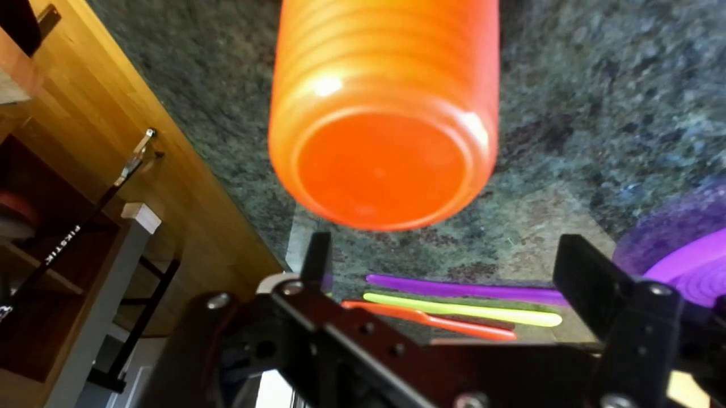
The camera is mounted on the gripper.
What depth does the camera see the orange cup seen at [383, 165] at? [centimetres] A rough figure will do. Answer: 10 cm
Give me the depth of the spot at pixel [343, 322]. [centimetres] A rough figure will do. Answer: 9 cm
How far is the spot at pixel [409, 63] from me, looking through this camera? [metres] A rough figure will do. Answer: 0.09 m
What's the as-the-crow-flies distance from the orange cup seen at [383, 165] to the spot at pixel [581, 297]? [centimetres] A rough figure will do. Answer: 9 cm
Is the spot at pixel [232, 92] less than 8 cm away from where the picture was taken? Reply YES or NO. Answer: NO
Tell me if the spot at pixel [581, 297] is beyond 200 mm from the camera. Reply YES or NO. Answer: NO
